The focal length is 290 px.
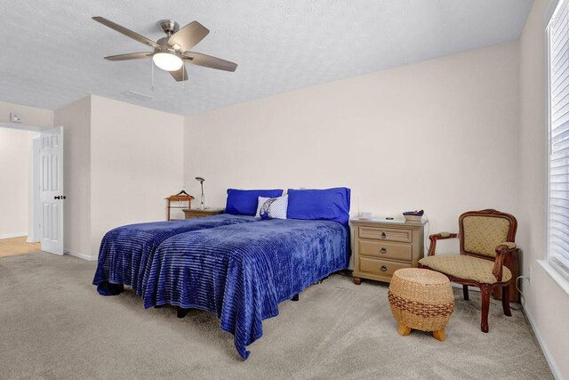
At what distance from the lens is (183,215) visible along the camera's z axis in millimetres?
5523

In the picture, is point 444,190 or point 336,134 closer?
point 444,190

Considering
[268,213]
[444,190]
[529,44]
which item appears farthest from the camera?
[268,213]

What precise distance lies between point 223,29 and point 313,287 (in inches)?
105

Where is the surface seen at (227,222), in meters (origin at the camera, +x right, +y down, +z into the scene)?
(-0.67, 0.38, 3.40)

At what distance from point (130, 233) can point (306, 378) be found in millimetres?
2019

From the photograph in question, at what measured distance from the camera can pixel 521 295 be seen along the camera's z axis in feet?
8.36

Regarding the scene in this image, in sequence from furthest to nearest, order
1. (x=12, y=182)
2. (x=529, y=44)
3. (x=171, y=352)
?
1. (x=12, y=182)
2. (x=529, y=44)
3. (x=171, y=352)

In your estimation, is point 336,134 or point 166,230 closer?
point 166,230

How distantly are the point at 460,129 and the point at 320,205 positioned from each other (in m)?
1.70

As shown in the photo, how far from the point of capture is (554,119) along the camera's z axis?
5.98 ft

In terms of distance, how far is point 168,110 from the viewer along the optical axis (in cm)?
523

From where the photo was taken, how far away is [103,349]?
1.93 m

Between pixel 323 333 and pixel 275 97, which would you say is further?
pixel 275 97

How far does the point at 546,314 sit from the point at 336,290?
5.40ft

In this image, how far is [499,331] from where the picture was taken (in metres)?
2.12

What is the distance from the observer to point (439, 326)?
1.99 metres

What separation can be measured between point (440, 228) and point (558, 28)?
1.99 metres

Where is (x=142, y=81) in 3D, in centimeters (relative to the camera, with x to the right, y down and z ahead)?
(-186, -142, 384)

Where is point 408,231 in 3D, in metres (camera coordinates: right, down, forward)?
(1.25, 0.42, 2.96)

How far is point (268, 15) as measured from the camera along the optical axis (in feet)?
7.87

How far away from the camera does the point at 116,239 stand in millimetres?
2773

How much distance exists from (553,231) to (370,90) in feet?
7.92
